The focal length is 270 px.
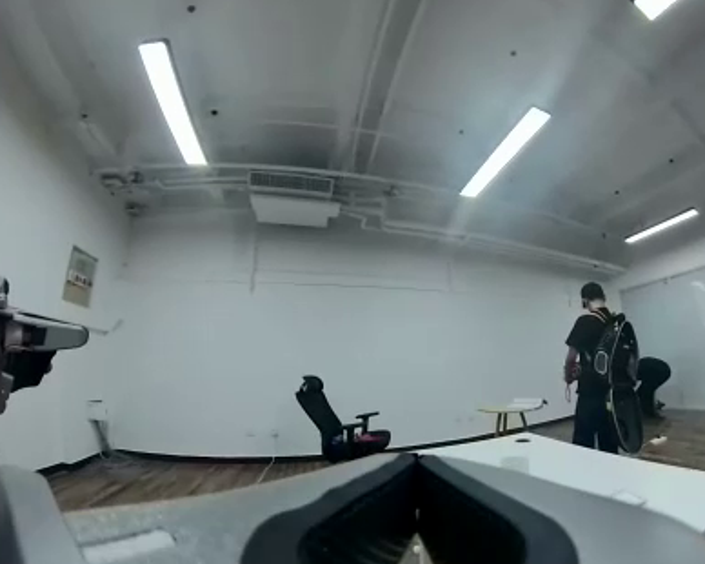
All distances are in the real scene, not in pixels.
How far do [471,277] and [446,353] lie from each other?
3.738ft

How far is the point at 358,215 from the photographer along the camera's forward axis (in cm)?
306.5

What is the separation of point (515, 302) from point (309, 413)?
10.317 feet

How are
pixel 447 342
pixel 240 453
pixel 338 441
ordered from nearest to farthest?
1. pixel 338 441
2. pixel 240 453
3. pixel 447 342

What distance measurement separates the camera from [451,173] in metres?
3.31

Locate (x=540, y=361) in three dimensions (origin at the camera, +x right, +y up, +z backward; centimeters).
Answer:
(271.5, -110.6, -330.1)

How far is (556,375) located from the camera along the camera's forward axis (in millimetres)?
3259

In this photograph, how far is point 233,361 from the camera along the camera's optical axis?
2969 mm

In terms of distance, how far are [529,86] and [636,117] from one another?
1402 mm

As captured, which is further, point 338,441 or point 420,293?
point 420,293

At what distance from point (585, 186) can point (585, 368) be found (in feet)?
10.85

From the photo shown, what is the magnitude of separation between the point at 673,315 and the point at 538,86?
4.07 meters

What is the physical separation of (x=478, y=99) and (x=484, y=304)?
2479 mm

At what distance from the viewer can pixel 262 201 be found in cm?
280.4

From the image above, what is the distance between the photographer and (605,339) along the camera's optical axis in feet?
4.00

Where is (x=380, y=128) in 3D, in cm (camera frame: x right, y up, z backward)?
(21.2, 145.6, -252.1)

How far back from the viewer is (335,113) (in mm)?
2435

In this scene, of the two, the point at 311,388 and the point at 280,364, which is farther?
the point at 280,364

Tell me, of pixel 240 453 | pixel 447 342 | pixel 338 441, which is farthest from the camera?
pixel 447 342

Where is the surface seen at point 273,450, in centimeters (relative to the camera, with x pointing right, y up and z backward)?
(-94.8, -179.1, -273.7)

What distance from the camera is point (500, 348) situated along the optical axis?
3.30 metres

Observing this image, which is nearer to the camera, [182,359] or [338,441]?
[338,441]

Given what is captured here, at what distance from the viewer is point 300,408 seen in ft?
9.45
